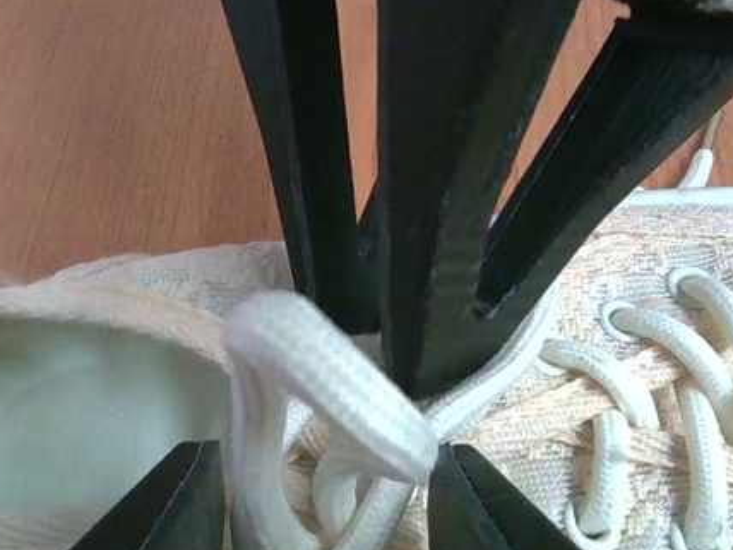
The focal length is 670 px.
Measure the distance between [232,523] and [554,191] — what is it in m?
0.067

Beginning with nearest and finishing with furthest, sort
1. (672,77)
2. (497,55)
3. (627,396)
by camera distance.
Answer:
(497,55), (672,77), (627,396)

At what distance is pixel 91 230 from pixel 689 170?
173 millimetres

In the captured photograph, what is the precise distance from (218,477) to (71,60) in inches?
7.30

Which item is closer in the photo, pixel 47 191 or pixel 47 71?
pixel 47 191

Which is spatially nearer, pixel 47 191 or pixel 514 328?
pixel 514 328

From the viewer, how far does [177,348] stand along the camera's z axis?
111mm

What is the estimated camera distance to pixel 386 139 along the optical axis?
2.94 inches

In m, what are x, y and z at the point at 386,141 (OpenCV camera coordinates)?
(0.002, -0.015, 0.075)

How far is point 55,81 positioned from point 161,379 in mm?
154

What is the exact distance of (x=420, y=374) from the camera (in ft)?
0.318

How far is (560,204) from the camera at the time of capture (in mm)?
93

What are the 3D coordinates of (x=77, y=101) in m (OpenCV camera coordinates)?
(-0.097, -0.058, 0.217)

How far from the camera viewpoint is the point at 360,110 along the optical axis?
0.212 metres

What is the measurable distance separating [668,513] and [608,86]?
6.4 cm

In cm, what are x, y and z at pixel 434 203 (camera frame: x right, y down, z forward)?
(0.7, -0.8, 7.5)

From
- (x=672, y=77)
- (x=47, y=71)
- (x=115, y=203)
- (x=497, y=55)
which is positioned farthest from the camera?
(x=47, y=71)

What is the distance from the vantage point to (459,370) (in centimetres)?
10.1

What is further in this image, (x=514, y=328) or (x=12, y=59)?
(x=12, y=59)

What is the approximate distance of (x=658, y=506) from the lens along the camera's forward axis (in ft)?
0.345

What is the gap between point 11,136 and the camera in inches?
8.33

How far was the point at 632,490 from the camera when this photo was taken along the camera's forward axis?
0.106 meters
